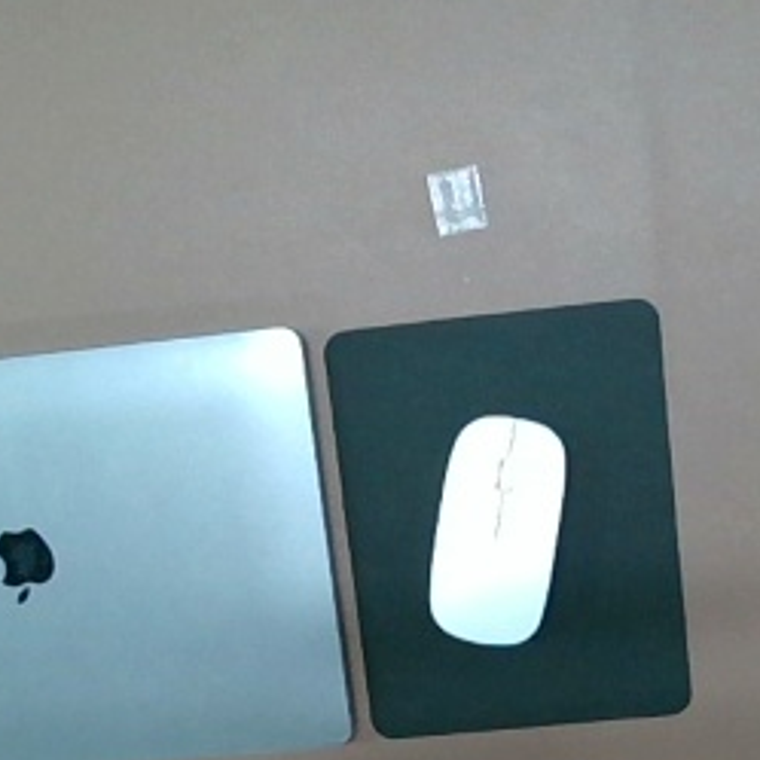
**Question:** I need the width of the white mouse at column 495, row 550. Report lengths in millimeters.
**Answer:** About 60 millimeters across.

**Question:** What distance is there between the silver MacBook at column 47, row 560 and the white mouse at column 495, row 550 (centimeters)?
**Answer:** 22.6 centimeters or so.

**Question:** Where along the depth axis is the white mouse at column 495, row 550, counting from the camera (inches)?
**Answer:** 23.0 inches.

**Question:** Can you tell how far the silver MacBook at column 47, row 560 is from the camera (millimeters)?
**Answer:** Maybe 595 millimeters.

